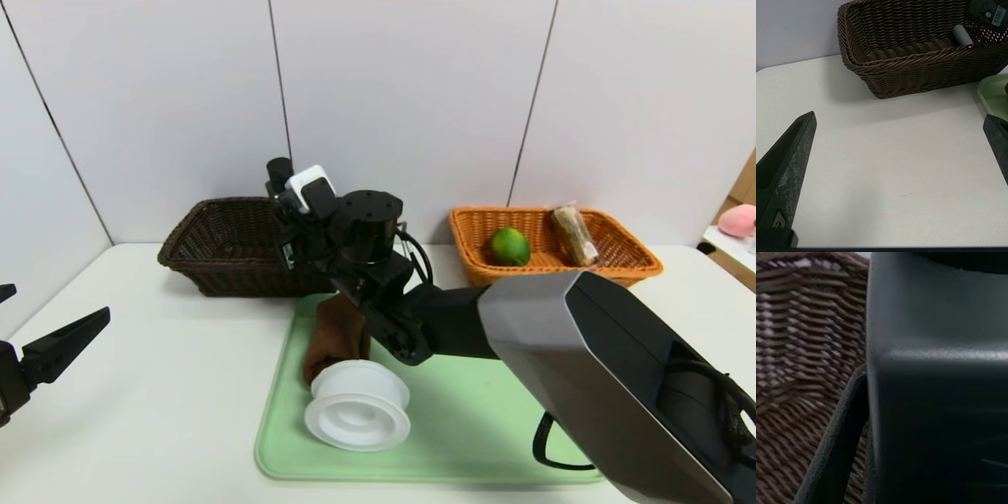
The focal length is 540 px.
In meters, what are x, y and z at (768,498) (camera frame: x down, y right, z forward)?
(0.070, -0.065, 0.317)

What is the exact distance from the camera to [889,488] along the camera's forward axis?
0.263 ft

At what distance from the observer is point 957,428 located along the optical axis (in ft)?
0.232

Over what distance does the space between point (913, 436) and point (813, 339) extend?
0.316 metres

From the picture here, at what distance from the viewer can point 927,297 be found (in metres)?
0.071

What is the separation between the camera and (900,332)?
6.6 cm

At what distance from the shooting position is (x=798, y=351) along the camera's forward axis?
382mm

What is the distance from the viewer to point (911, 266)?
75mm

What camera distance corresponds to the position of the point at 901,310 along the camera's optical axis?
0.069 m

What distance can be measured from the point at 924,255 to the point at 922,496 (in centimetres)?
3.5

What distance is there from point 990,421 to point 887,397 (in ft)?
0.045

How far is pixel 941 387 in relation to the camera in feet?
0.217

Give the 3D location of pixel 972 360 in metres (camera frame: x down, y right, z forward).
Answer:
(-0.002, 0.011, 0.064)

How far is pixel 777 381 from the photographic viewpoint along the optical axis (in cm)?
38.1

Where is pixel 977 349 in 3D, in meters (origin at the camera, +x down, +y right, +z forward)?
(-0.003, 0.012, 0.065)
